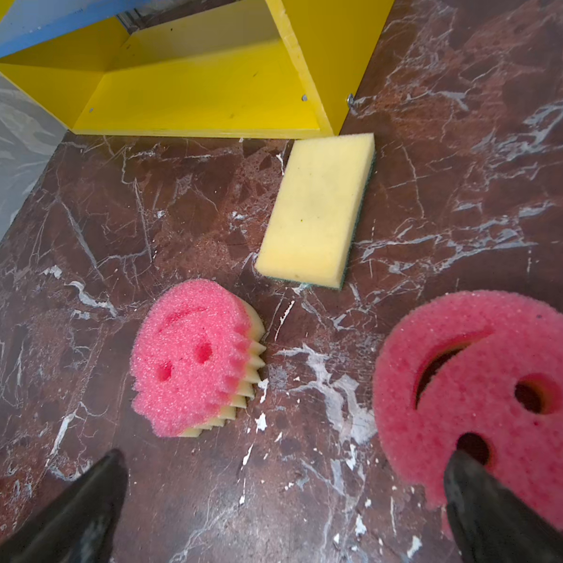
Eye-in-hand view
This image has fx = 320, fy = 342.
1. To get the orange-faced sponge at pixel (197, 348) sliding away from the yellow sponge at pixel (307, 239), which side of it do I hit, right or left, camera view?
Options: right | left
right
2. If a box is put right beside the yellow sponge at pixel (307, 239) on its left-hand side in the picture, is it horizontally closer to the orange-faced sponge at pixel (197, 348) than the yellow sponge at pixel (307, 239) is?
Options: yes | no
yes
